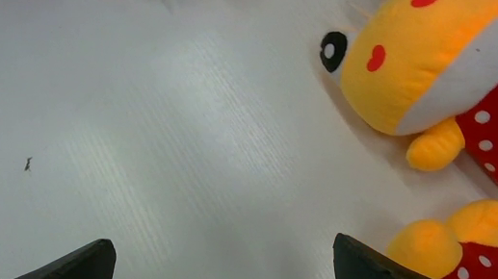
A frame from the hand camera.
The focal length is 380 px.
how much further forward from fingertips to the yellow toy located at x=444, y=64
11.0 centimeters
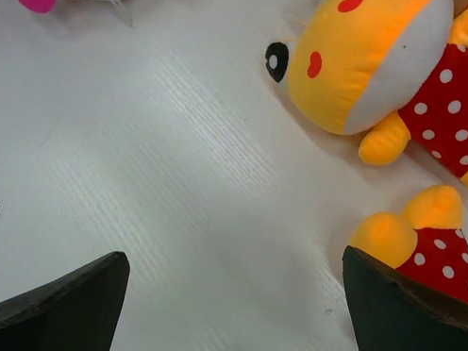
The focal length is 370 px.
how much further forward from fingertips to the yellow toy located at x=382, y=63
12.3 centimeters
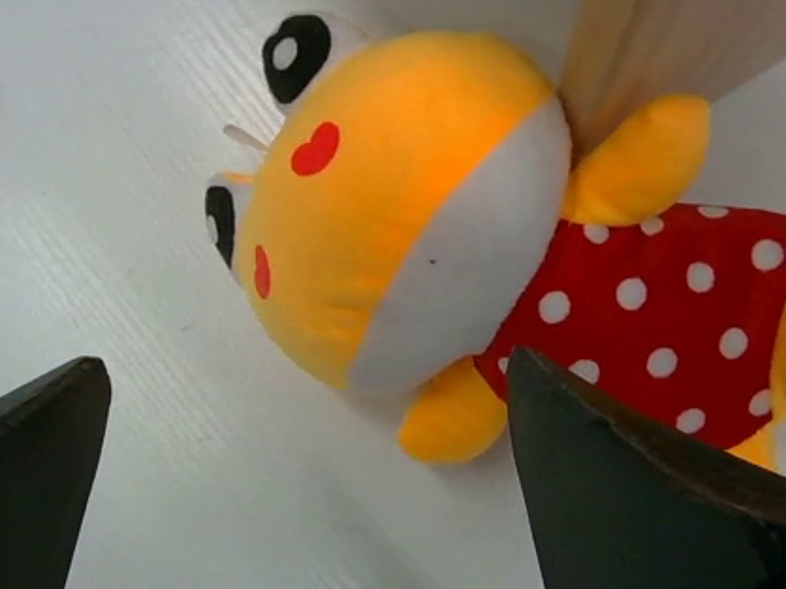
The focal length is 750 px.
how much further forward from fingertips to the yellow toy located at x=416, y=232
4.3 centimeters
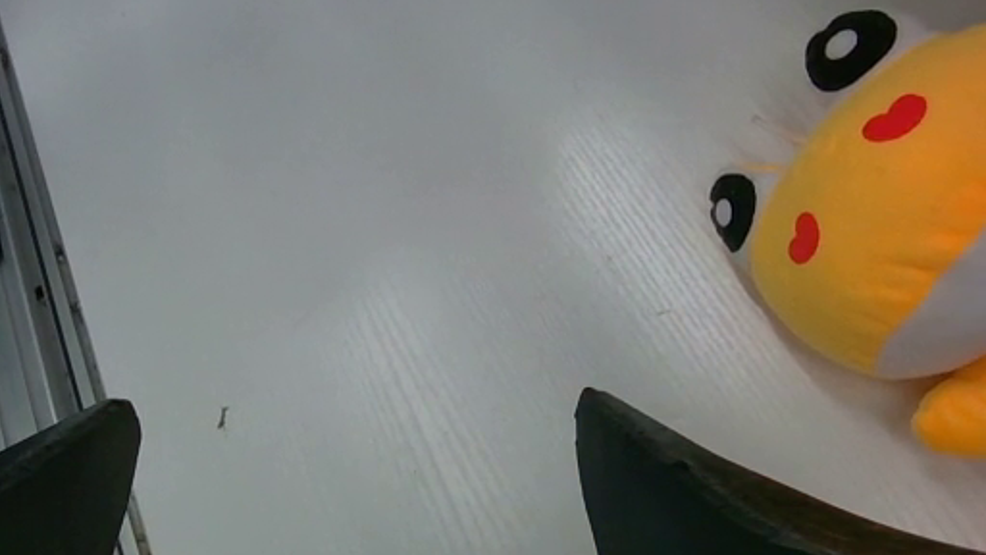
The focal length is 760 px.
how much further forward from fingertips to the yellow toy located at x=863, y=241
7.1 centimeters
